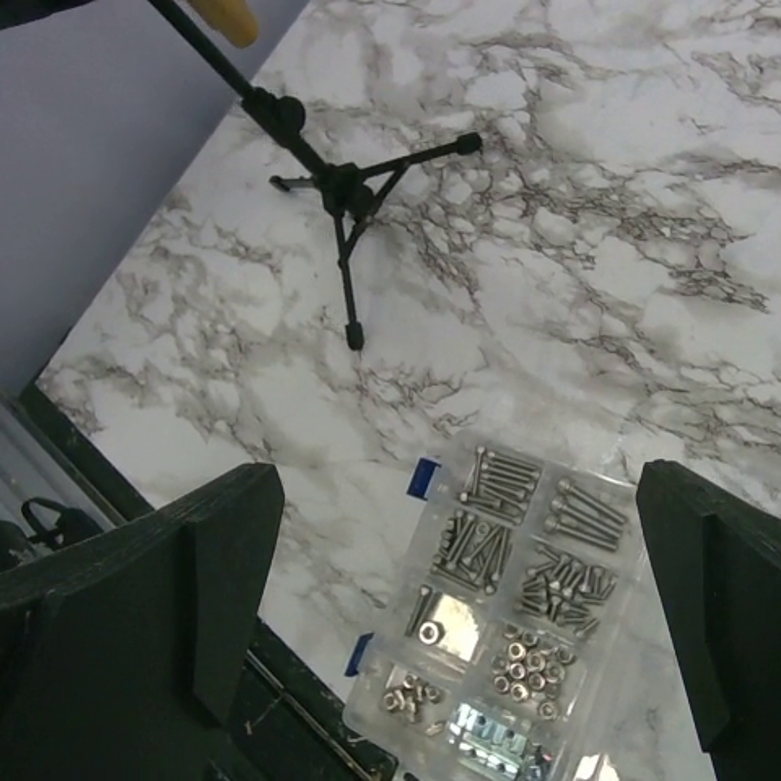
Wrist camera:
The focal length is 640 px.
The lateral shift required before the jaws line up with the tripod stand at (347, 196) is 0.10 m left.
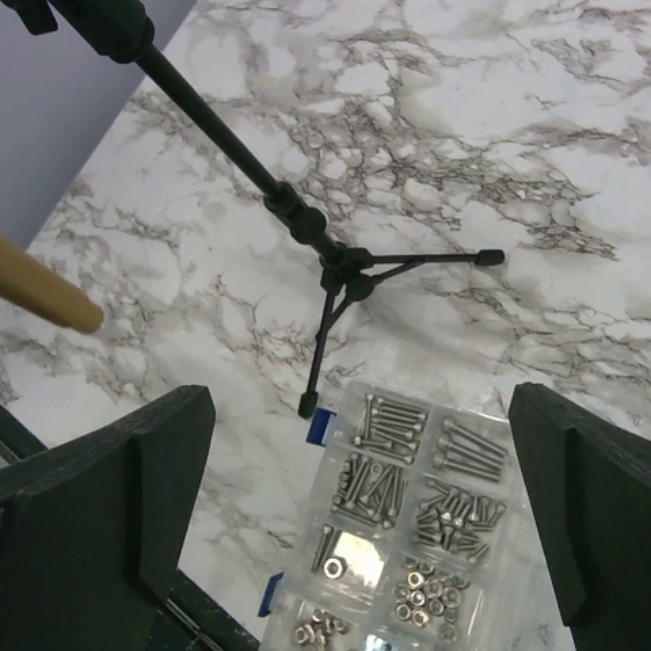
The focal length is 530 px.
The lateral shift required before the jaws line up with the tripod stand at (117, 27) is 0.08 m left.
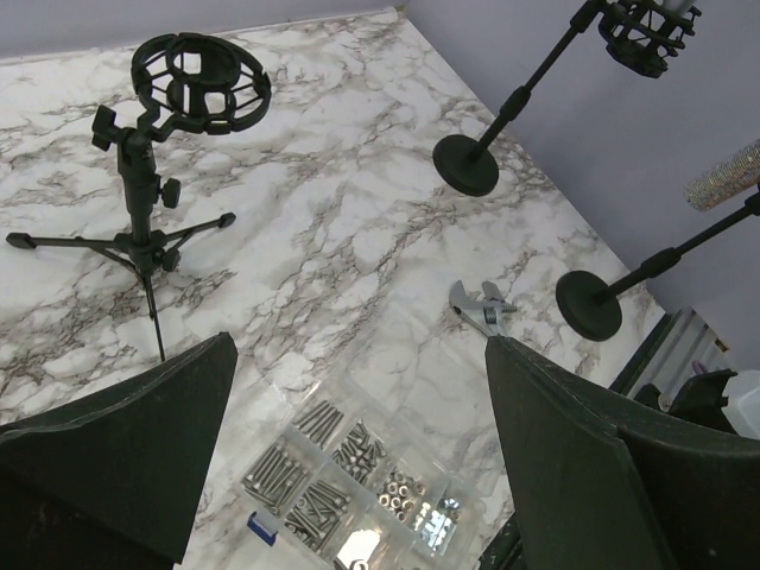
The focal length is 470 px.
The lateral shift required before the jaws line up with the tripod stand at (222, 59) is 0.12 m left.
